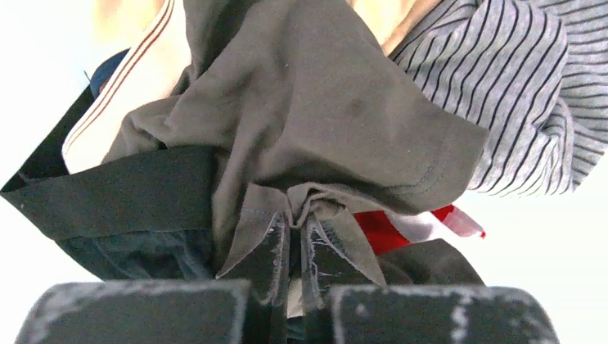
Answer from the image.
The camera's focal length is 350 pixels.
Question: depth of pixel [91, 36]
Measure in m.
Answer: ~0.192 m.

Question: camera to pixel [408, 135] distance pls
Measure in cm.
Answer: ~14.0 cm.

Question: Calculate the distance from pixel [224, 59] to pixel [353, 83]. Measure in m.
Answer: ~0.060 m.

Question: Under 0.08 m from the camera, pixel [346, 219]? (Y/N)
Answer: N.

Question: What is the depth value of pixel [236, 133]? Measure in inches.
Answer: ~6.5 in.

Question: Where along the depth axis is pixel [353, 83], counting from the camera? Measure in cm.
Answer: ~14.0 cm.

